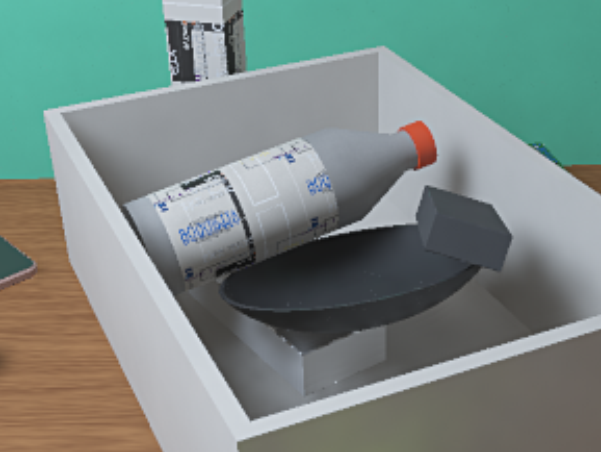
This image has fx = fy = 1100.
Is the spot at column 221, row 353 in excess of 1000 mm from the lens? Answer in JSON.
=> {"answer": false}
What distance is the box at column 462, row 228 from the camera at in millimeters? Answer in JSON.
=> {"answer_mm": 574}
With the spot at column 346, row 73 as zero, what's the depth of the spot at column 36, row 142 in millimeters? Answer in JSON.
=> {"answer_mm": 365}
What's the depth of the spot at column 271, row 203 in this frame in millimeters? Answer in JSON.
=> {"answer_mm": 662}
